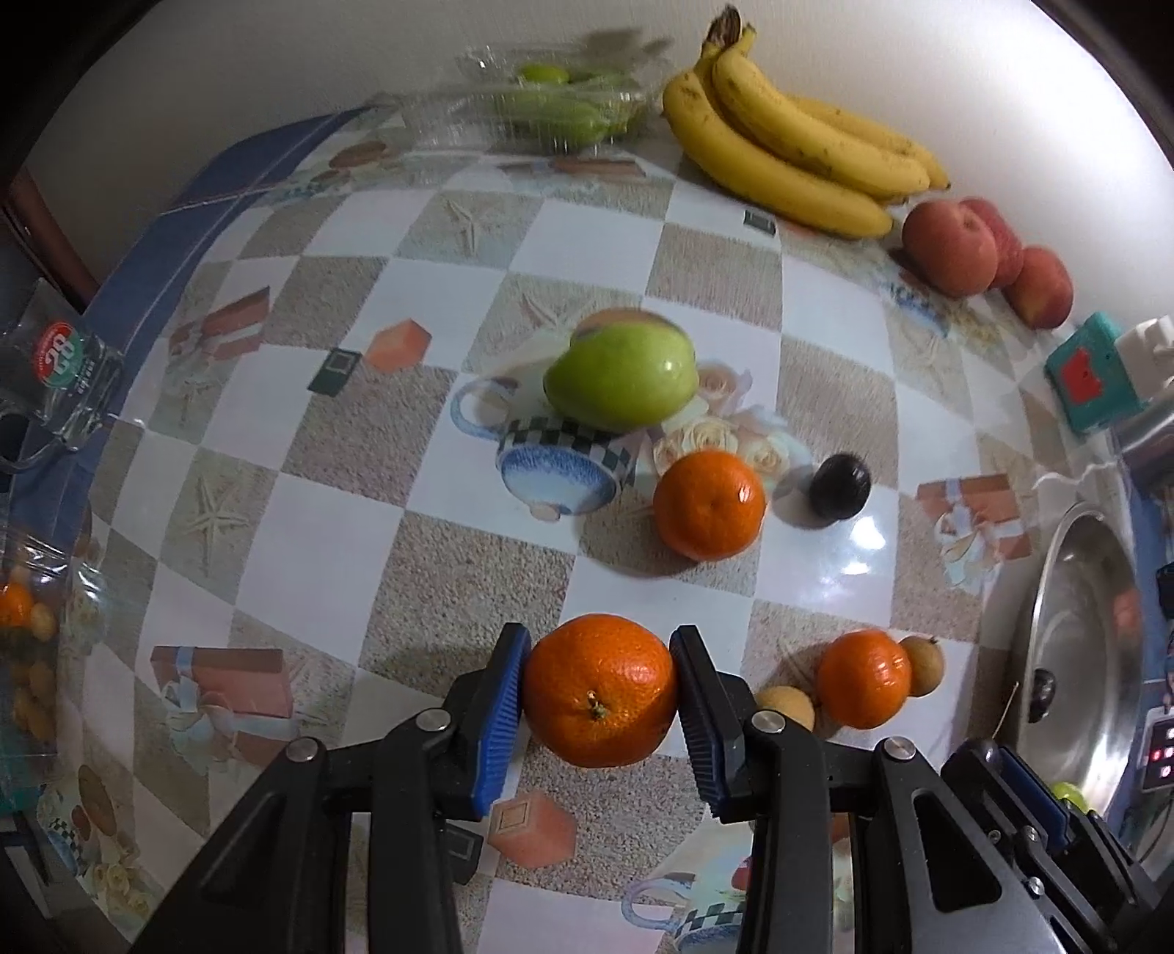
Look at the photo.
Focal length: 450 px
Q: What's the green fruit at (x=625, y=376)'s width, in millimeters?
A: 39 millimeters.
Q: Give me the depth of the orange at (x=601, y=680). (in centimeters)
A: 9.8 centimeters.
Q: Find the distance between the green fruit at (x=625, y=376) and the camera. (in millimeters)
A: 144 millimeters.
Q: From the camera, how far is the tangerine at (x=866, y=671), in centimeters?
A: 12.3 centimeters.
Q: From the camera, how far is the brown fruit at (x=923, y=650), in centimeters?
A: 13.3 centimeters.
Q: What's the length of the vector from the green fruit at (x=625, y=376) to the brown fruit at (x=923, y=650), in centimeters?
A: 15.2 centimeters.
